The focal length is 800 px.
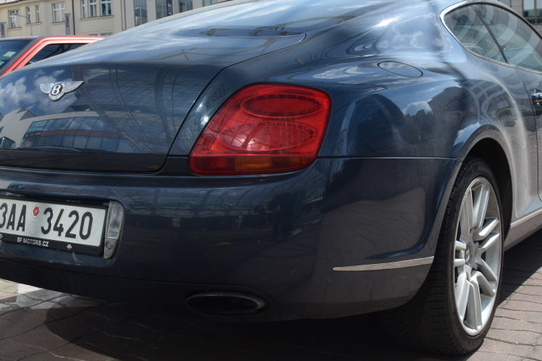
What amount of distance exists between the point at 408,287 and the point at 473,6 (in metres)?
1.71

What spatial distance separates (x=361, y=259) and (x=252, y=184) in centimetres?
44

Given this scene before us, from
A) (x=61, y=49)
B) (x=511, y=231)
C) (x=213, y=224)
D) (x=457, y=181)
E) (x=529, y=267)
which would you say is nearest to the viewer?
(x=213, y=224)

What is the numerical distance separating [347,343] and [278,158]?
122 centimetres

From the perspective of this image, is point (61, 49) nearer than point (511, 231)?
No

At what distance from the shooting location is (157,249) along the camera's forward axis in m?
2.51

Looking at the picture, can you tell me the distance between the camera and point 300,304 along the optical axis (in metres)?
2.53

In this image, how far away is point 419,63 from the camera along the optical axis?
298 cm

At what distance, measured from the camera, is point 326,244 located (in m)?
2.48

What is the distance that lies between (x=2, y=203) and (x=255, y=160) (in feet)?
3.37

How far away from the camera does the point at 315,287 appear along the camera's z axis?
251cm

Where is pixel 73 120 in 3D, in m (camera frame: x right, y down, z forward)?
(-0.67, -0.20, 2.76)

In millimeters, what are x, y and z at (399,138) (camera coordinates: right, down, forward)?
(429, -141, 2651)

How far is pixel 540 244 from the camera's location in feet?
16.7

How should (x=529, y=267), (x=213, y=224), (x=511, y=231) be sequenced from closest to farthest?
(x=213, y=224) < (x=511, y=231) < (x=529, y=267)

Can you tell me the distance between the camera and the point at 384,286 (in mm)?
2661

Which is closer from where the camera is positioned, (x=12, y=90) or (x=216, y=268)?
(x=216, y=268)

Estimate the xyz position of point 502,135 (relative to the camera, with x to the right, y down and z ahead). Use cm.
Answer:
(98, -19, 331)

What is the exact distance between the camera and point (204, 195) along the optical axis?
2.46 m

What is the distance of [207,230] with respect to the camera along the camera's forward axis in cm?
245

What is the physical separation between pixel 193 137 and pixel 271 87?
0.95ft

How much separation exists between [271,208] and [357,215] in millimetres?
297

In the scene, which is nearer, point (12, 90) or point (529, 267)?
point (12, 90)
